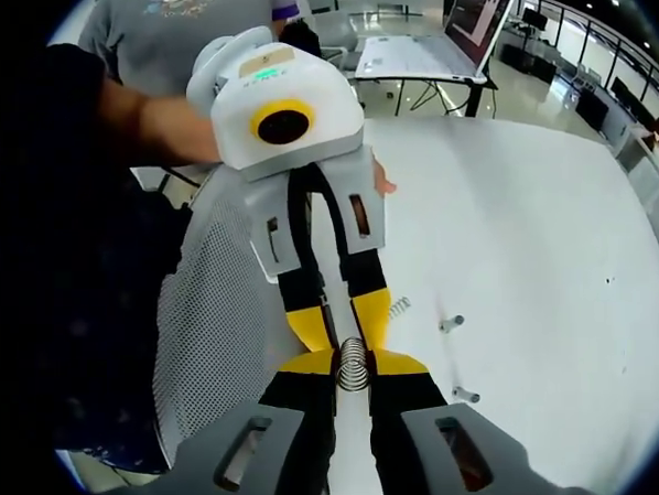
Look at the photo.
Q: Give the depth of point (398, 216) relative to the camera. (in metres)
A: 0.354
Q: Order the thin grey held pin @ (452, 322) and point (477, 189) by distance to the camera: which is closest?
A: thin grey held pin @ (452, 322)
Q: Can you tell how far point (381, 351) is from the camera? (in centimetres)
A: 10.3
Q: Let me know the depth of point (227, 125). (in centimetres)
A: 8.7
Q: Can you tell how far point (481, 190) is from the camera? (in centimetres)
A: 35.2
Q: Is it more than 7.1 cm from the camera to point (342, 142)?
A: yes
